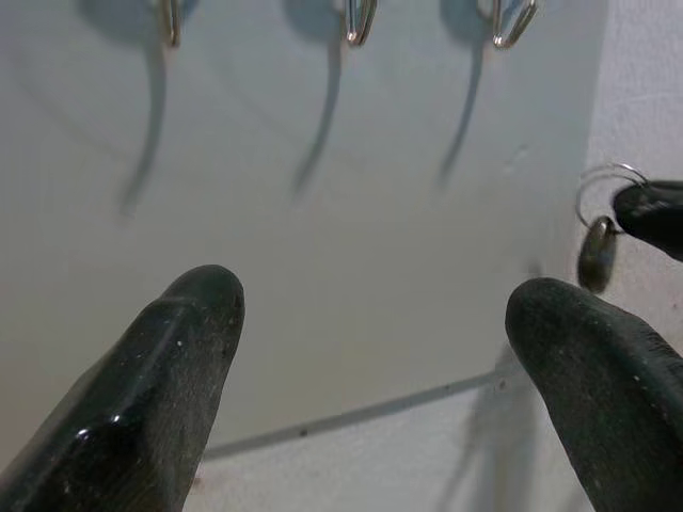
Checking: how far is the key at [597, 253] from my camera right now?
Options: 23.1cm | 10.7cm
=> 23.1cm
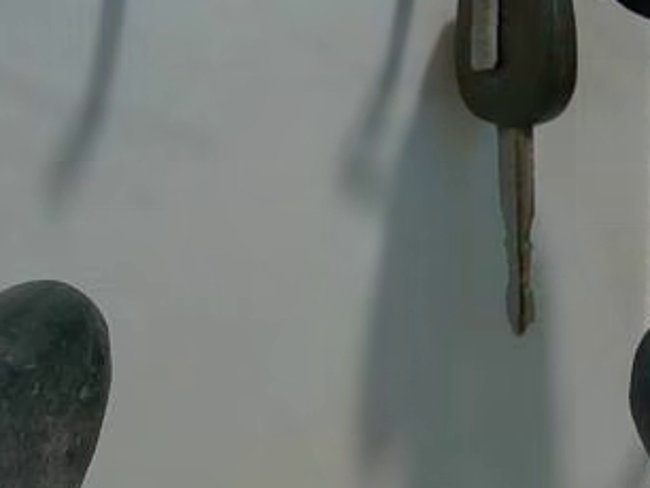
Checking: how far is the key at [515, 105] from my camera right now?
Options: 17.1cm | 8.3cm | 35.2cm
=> 17.1cm
